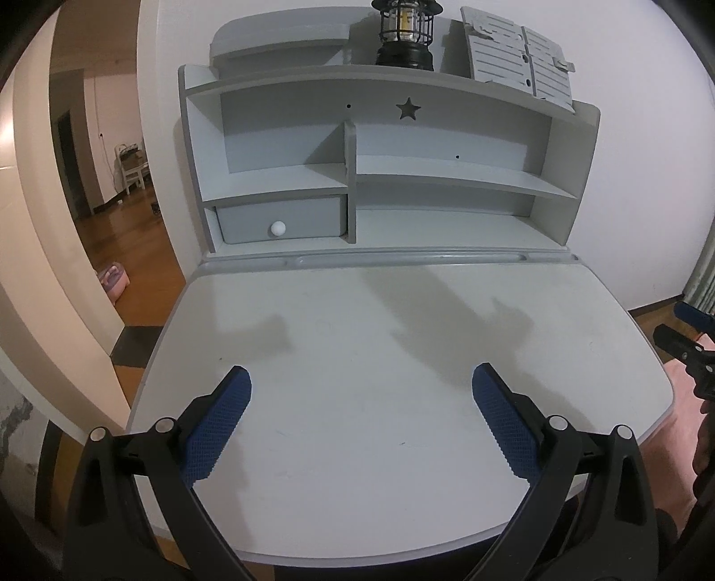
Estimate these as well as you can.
the spot at pixel (449,498) ↔ the spot at pixel (235,277) distance (mm): 399
camera proximity the spot at pixel (533,317) vs the spot at pixel (140,342): spot at pixel (533,317)
camera range to the spot at pixel (449,498) (mm): 174
more remote of the spot at pixel (379,186) and the spot at pixel (235,277): spot at pixel (379,186)
